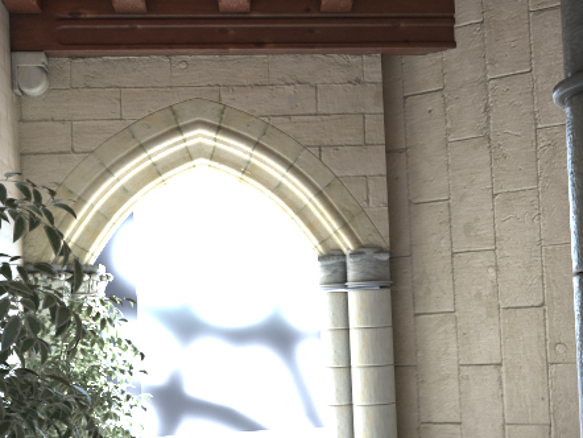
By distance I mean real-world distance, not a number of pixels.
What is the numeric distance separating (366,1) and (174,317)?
298cm

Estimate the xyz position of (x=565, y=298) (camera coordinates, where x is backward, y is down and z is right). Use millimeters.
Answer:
(-6453, 443, 1537)

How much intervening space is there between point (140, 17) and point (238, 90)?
0.68 metres

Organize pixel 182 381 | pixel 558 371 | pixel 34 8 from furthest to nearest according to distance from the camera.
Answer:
pixel 182 381 > pixel 34 8 > pixel 558 371

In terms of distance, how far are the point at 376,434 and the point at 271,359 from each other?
6.69ft

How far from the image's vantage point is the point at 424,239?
23.5ft

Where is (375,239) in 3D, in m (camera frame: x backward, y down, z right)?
(-7.06, 0.12, 0.51)

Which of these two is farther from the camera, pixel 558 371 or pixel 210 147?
pixel 210 147

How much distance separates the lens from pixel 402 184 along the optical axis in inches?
287

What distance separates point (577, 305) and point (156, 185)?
232 inches

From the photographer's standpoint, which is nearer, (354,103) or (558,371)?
(558,371)

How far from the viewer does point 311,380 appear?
347 inches

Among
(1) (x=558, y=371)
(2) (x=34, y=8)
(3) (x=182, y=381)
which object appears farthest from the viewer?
(3) (x=182, y=381)

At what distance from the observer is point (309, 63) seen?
7.16 m

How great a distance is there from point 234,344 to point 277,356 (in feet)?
1.10

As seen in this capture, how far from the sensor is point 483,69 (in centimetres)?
692

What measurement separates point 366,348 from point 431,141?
133 cm

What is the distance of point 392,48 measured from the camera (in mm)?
7047

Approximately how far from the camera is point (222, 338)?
882cm

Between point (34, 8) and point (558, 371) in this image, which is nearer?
point (558, 371)

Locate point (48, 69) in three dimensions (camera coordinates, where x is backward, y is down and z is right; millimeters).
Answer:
(-7104, -854, -1392)

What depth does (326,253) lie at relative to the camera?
283 inches

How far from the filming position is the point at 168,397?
877 centimetres
